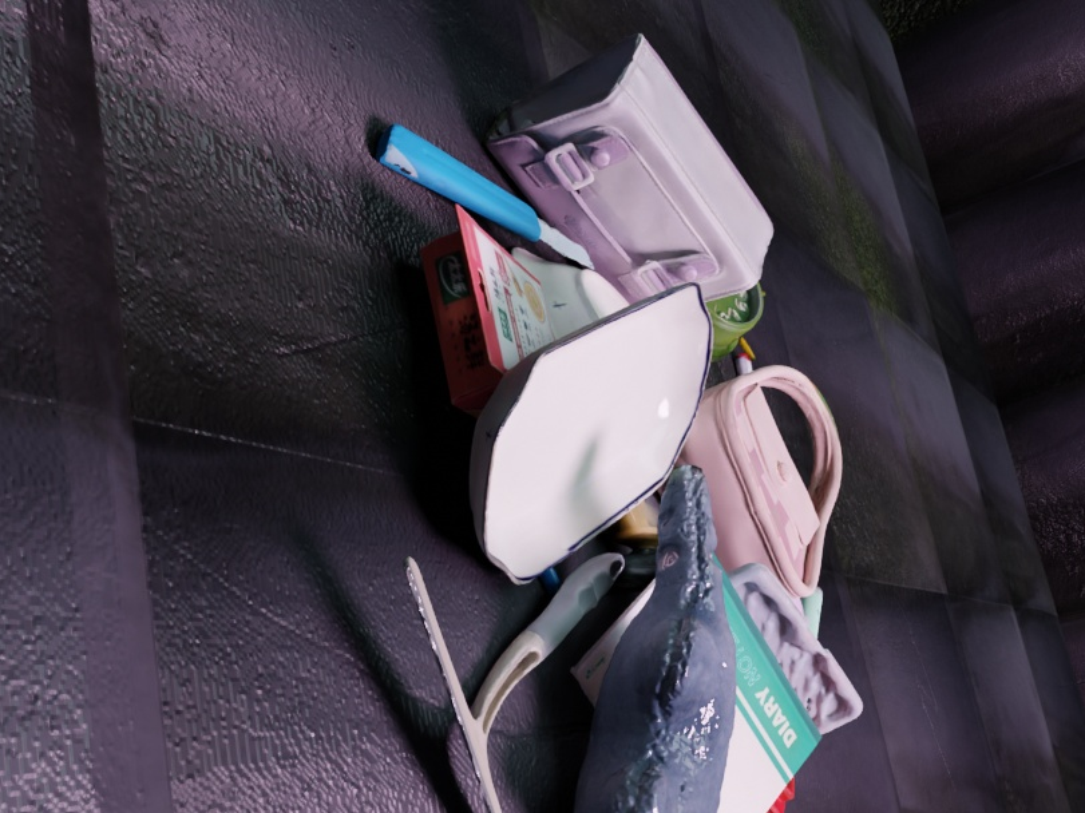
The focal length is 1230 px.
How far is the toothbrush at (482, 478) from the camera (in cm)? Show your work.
Edge pixels: (527, 357), (551, 591)
Actual span across the line of sight ≈ 15.3 cm
Span in the image = √((551 − 527)² + (591 − 357)²) = 235 px
Depth = focal length × actual span / span in the image = 1230 × 15.3 / 235 = 80.1 cm
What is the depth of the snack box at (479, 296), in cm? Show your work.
Edge pixels: (456, 204), (494, 390)
Actual span across the line of sight ≈ 12.2 cm
Span in the image = √((494 − 456)² + (390 − 204)²) = 190 px
Depth = focal length × actual span / span in the image = 1230 × 12.2 / 190 = 79.0 cm
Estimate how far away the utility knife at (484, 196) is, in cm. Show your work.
Edge pixels: (379, 138), (593, 266)
Actual span across the line of sight ≈ 17.6 cm
Span in the image = √((593 − 379)² + (266 − 138)²) = 249 px
Depth = focal length × actual span / span in the image = 1230 × 17.6 / 249 = 86.9 cm
